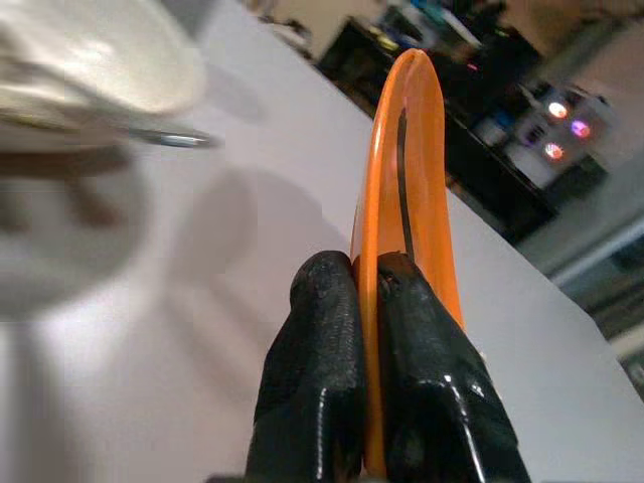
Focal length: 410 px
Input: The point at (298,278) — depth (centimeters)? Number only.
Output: 8.0
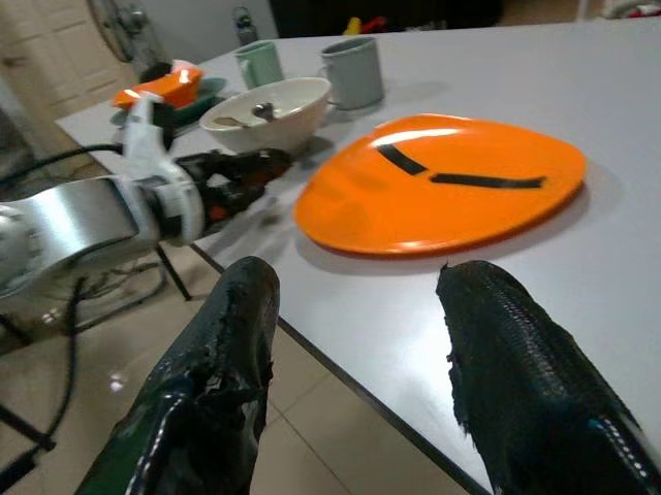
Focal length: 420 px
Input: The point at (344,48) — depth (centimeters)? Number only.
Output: 58.6
